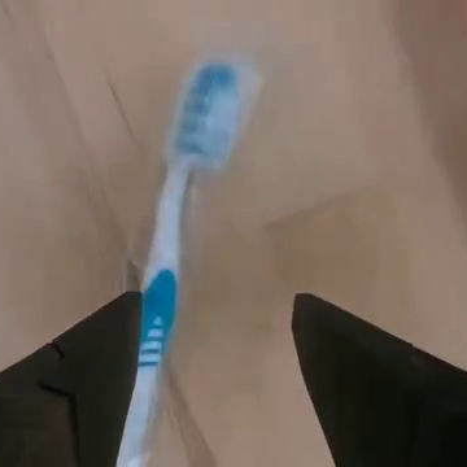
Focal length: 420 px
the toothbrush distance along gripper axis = 3 cm
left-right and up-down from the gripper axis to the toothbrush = Left 0 cm, up 5 cm
